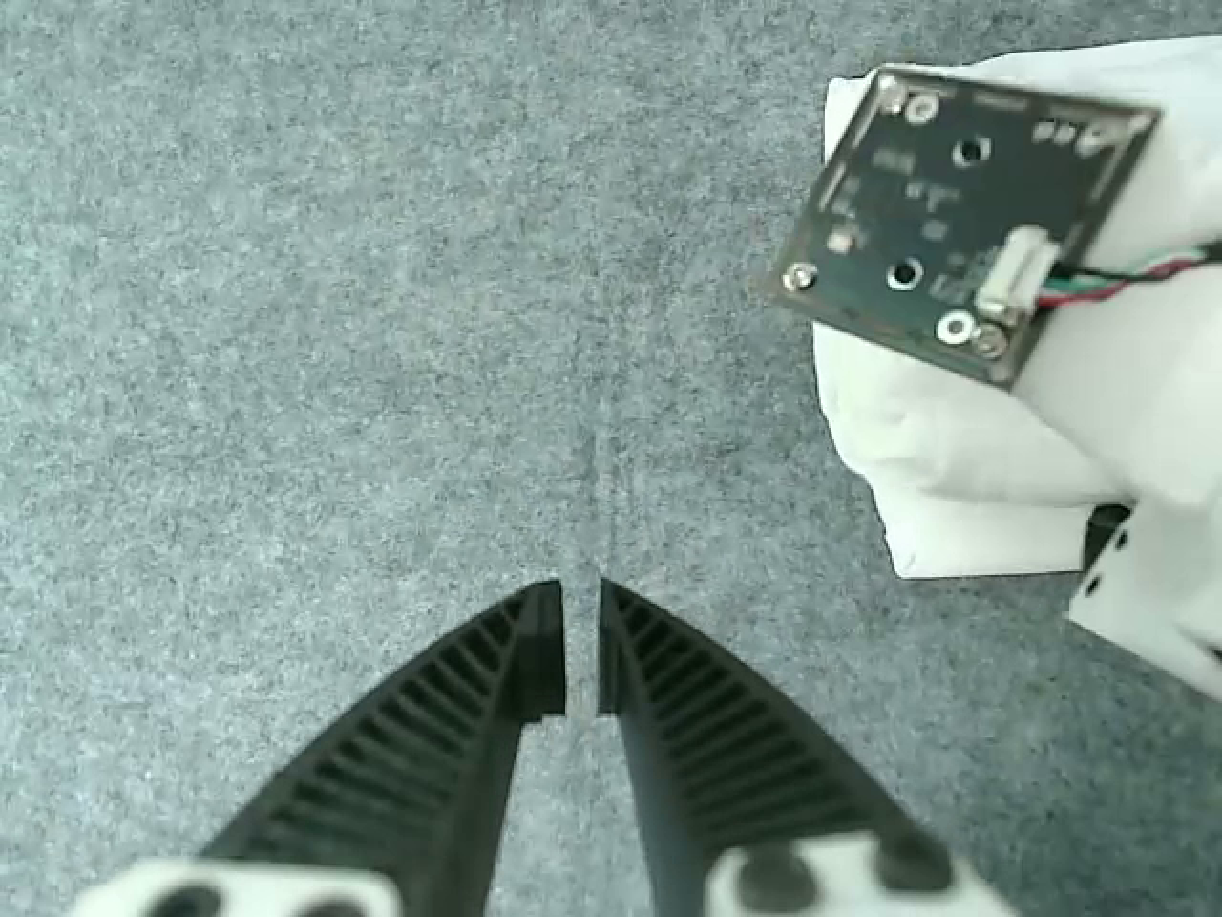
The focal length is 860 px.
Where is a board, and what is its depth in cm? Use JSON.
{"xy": [963, 191], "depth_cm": 13.5}
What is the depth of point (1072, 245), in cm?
12.7
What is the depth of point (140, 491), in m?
0.299
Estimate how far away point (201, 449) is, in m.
0.295
